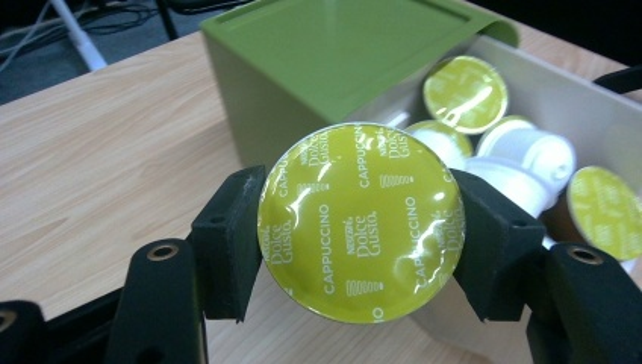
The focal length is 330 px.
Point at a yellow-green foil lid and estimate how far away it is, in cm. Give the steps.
Location: (362, 208)
Edge pixels: (258, 222), (464, 222)
Size in the image = 464 − 258 = 206 px
Physical size ≈ 4.8 cm
Distance = focal length × physical size ÷ size in the image = 330 × 4.8 ÷ 206 = 7.7 cm
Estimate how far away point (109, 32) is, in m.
1.621
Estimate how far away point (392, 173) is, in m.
0.078
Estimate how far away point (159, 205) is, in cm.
27.2
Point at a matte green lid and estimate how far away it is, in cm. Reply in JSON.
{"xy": [338, 49], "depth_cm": 18.7}
